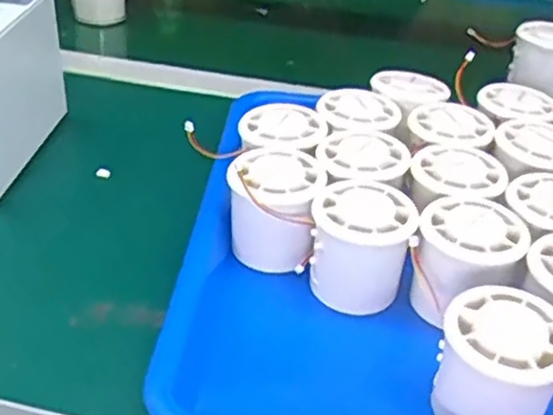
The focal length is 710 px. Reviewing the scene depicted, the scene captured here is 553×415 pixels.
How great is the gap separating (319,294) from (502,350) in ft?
0.405

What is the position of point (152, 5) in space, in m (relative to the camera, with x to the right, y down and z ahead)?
(-0.228, -0.371, 1.312)

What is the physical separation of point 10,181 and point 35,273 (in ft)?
0.273

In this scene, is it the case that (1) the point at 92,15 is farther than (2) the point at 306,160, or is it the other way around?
(1) the point at 92,15

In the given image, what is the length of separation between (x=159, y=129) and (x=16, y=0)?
138 mm

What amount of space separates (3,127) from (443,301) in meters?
0.294

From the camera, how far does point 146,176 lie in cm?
49.0

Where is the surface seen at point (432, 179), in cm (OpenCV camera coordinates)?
(9.1, -1.6, 41.8)

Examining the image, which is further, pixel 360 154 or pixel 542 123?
pixel 542 123

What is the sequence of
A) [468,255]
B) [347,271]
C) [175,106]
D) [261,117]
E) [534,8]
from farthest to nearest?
[534,8] > [175,106] > [261,117] > [347,271] > [468,255]

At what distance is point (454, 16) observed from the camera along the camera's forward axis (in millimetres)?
966

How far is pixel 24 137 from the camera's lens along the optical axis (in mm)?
496

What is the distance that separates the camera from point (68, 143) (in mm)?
537

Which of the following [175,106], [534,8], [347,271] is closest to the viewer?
[347,271]

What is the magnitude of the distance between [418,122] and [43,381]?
278mm

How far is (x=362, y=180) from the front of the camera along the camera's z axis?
41.4 centimetres

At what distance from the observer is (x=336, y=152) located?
1.431 ft

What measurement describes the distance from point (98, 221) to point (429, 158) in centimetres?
21.2

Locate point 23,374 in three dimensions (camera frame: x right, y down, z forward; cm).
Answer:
(-13.2, 8.7, 37.4)

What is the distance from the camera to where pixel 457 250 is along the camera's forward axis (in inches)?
14.39

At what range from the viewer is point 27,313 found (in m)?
0.407

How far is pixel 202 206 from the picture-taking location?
17.28 inches

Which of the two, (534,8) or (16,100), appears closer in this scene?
(16,100)
